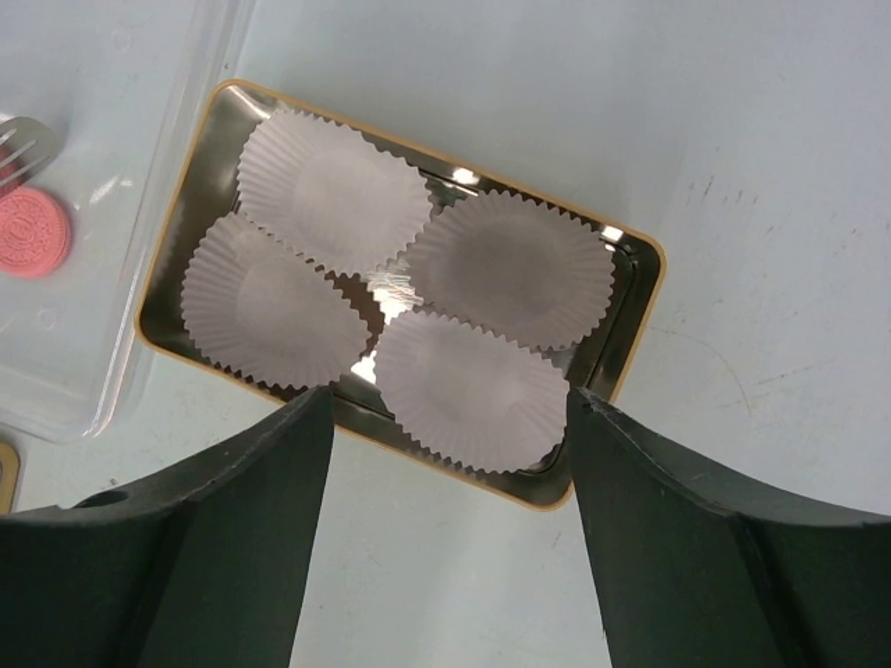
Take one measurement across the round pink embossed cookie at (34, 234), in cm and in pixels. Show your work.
Real size: about 4.3 cm
Edge pixels: (34, 189), (34, 277)
Size in the image = 277 - 189 = 88 px
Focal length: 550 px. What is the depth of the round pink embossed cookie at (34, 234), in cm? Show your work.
Distance = focal length * real size / size in the image = 550 * 4.3 / 88 = 26.9 cm
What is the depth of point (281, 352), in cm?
24.0
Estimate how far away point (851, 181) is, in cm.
23.8
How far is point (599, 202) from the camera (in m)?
0.249
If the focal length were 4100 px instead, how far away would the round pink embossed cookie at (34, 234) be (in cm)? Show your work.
Distance = focal length * real size / size in the image = 4100 * 4.3 / 88 = 200.3 cm
